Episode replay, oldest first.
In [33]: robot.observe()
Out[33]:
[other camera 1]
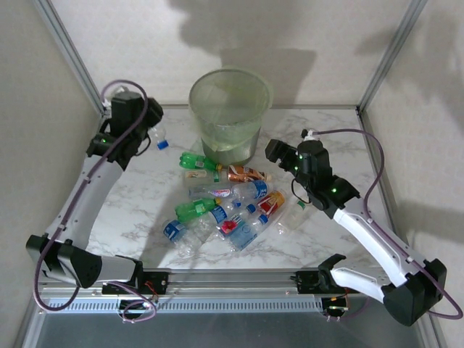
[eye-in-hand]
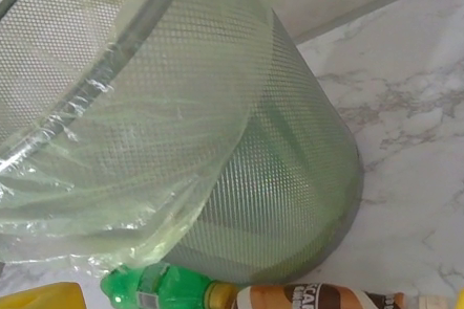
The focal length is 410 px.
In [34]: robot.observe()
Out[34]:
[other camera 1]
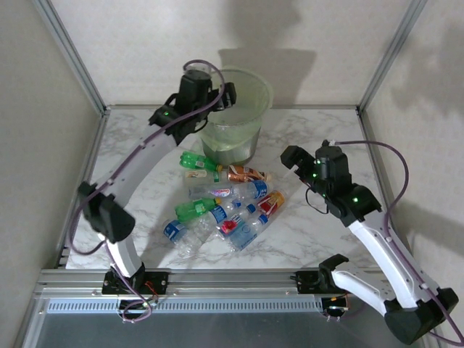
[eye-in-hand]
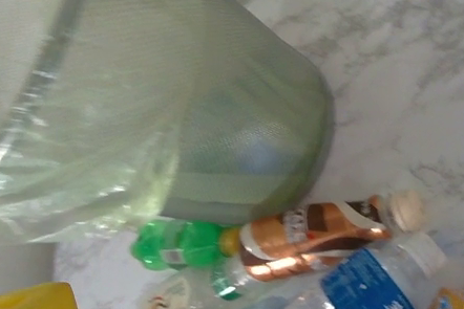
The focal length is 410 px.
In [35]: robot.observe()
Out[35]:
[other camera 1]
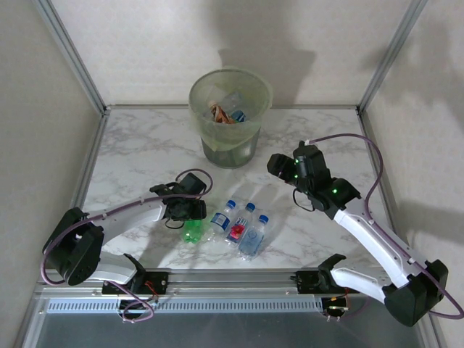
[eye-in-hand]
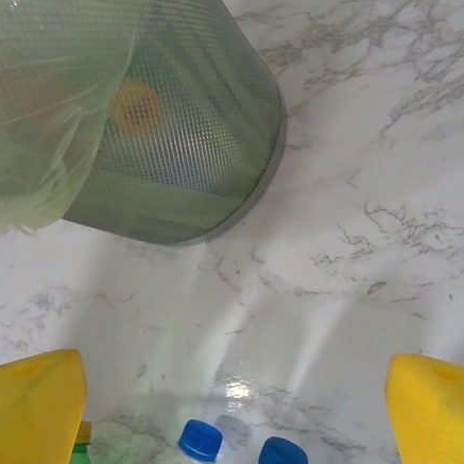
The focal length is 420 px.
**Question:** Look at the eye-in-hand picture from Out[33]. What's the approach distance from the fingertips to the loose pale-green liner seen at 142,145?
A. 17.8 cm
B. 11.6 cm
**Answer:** B.

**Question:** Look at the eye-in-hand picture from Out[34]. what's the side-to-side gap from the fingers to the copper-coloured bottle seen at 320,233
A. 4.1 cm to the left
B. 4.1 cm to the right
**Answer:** B.

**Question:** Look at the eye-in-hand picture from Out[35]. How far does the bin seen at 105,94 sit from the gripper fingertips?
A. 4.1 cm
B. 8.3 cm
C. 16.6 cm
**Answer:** C.

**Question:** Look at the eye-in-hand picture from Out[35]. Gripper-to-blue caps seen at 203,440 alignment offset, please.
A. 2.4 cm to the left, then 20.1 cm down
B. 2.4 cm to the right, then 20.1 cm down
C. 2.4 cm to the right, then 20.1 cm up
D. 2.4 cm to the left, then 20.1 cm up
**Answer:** A.

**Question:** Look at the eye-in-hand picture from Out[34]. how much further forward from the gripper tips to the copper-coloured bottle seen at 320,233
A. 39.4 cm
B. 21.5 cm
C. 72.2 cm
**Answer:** B.

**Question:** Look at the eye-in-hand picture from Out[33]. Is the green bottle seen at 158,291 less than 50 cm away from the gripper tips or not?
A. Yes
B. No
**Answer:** A.

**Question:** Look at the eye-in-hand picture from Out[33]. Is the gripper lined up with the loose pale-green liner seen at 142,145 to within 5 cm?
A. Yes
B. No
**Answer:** B.

